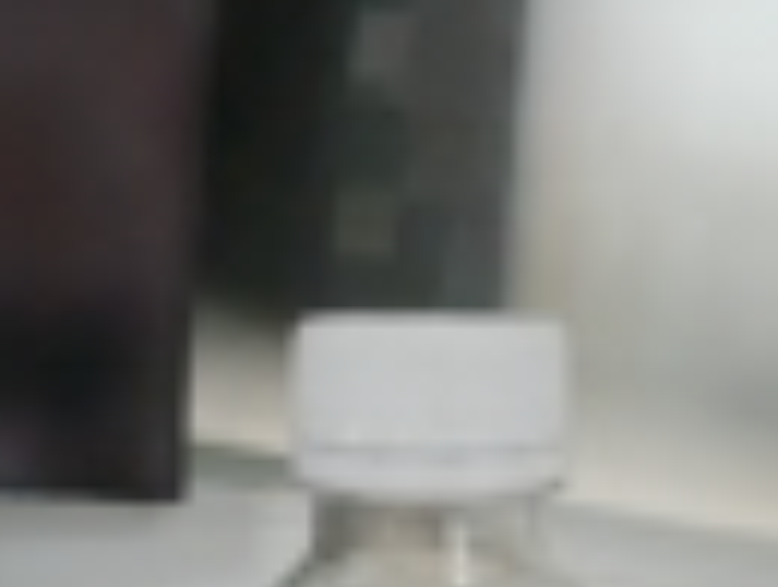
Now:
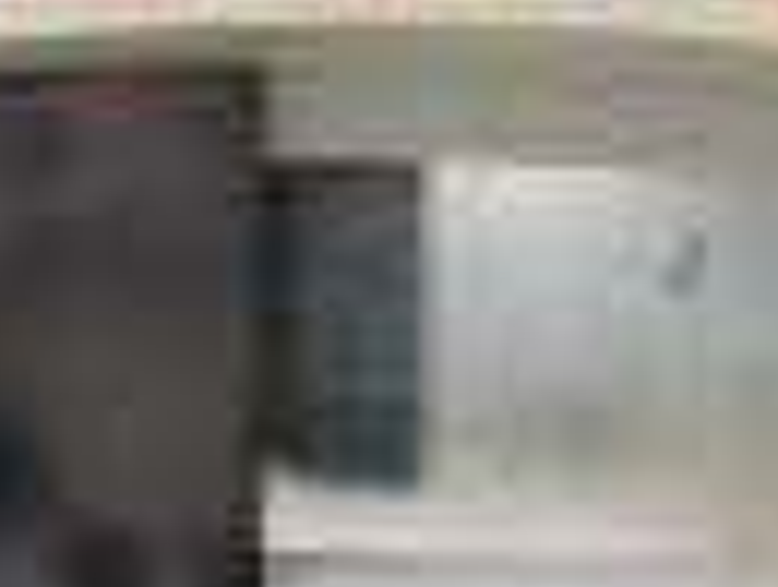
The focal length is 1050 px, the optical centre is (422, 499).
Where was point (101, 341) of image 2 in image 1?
out of view
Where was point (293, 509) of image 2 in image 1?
[276, 386]
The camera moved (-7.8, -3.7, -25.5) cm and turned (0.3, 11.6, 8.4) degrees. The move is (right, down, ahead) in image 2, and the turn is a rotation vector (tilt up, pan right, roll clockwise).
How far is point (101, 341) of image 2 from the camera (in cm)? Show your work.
In image 1: out of view, so can't triangulate
Depth ≈ 56.1 cm
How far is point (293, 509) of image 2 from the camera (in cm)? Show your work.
In image 1: (276, 386)
Lens distortion: small
Corrected for the turn = (276, 386) rotated by (-0.3, -11.6, -8.4) degrees = (35, 426)
Shift in x = 35 - 293 = -258 px
Pixels from centre = 35 - 422 = -387 px
Depth = (focal length · move right - pixels from centre · move ahead) / shift = (1050 · (-7.8) - (-387) · (-25.5)) / (-258) = (-8190 - 9868.5) / (-258) = -18058.5 / (-258) = 70.0 cm
